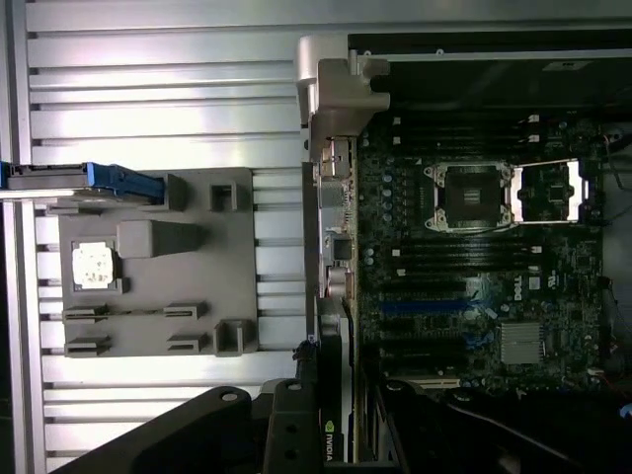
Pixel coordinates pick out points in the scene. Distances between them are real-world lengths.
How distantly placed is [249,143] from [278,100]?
0.192ft

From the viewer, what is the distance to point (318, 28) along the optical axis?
1.404 feet

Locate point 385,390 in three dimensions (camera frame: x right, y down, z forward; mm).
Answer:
(20, 41, 108)

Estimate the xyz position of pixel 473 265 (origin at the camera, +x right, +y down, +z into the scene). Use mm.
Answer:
(171, 25, 417)

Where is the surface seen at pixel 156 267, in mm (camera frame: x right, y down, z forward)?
(-178, 28, 435)

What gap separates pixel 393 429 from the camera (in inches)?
3.39

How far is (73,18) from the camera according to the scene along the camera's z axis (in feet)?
1.429

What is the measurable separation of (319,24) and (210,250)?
0.915ft

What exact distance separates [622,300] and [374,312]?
0.283 metres

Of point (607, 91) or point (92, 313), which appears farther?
point (92, 313)

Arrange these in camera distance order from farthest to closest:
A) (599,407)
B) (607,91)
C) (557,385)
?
(557,385) > (599,407) > (607,91)

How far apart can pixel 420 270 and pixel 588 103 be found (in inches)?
9.50

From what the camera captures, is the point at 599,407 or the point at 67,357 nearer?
the point at 599,407

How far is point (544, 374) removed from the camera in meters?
0.423

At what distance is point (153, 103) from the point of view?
17.17 inches

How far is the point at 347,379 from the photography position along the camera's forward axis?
0.137 meters

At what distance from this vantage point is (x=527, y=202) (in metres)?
0.416

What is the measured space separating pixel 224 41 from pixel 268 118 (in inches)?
3.90

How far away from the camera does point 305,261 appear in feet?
1.393

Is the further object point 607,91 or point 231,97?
point 231,97

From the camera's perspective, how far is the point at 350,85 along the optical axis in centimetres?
12.5

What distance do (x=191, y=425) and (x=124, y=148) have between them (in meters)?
0.425

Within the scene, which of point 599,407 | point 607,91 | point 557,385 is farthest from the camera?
point 557,385
